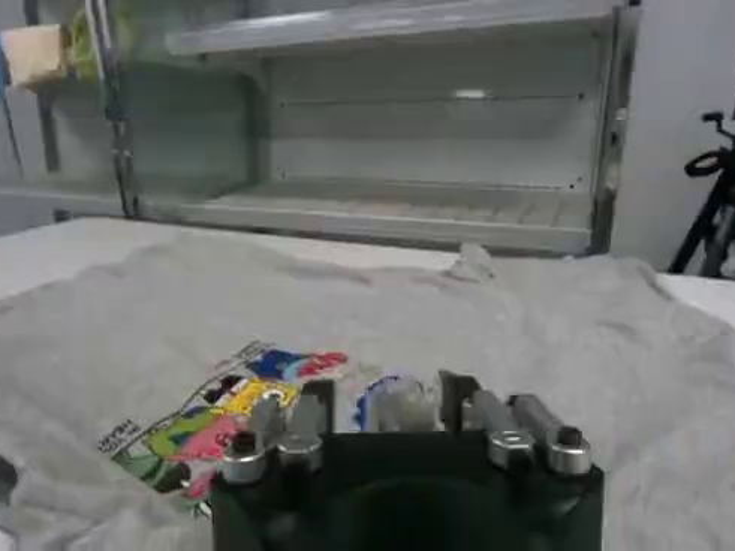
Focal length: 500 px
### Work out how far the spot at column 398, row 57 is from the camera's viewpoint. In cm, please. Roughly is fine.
123

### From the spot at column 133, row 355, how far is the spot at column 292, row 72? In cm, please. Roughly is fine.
119

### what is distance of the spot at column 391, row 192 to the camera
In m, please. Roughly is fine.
1.21

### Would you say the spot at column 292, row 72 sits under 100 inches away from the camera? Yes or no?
Yes

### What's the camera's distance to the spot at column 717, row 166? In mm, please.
938

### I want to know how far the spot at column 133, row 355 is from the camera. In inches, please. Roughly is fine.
13

